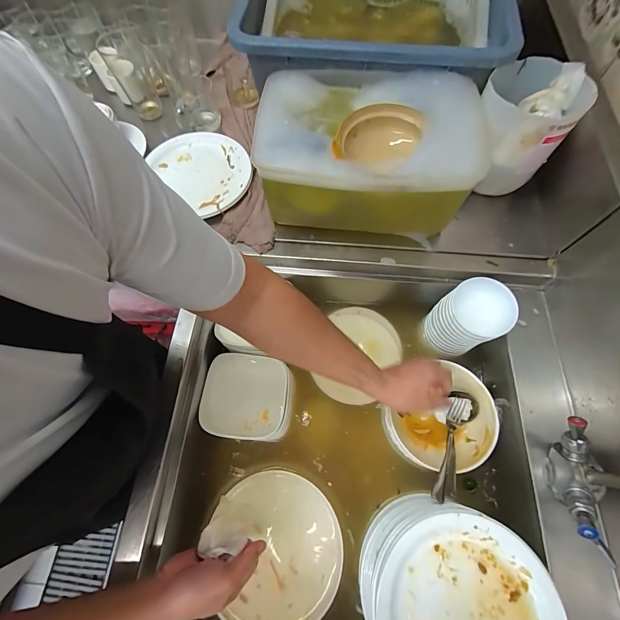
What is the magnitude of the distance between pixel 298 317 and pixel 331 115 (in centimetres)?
38.9

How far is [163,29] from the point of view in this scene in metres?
0.689

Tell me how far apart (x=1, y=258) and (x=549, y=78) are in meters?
0.787

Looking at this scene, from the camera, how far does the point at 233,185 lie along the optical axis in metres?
0.641

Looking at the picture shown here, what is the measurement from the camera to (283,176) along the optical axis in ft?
1.571

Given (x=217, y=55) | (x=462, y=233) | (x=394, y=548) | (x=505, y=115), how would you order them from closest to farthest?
(x=394, y=548) < (x=505, y=115) < (x=462, y=233) < (x=217, y=55)

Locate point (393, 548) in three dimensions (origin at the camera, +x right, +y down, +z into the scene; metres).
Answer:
(0.114, 0.325, 0.424)

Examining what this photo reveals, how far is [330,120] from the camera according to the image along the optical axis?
0.546m

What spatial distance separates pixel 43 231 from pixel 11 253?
1.9 cm

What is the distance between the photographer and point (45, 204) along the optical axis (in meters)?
0.169

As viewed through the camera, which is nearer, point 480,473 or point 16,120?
point 16,120

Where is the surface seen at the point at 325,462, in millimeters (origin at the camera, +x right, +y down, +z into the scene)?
(28, 284, 581)

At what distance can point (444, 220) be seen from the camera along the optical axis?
0.556 metres

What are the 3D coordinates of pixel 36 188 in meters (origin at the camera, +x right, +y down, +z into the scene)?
(-0.144, -0.064, 0.163)

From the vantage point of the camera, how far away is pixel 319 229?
0.605 meters

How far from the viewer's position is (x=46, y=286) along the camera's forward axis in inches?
6.97

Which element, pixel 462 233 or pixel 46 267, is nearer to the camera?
pixel 46 267

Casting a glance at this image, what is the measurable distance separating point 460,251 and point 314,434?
1.475 feet

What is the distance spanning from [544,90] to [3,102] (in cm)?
73.6

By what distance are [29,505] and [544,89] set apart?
2.828ft

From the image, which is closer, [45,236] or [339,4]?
[45,236]

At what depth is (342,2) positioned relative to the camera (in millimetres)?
700

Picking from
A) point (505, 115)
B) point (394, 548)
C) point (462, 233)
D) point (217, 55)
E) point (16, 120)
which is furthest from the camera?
point (217, 55)
